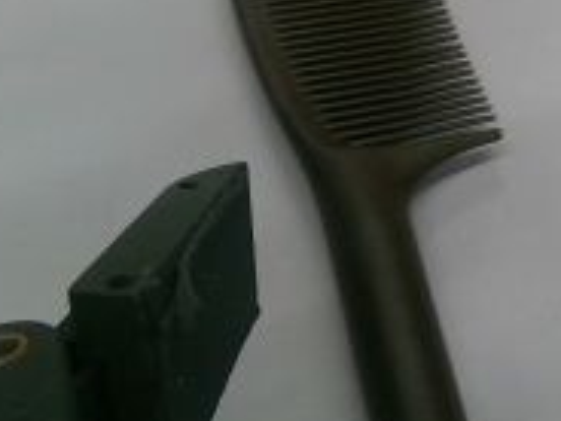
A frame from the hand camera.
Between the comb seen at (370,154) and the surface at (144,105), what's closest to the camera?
comb seen at (370,154)

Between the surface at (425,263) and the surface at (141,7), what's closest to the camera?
surface at (425,263)

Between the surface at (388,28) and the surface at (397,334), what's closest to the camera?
surface at (397,334)

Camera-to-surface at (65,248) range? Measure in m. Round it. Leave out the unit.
0.16

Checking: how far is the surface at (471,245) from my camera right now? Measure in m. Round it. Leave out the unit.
0.15

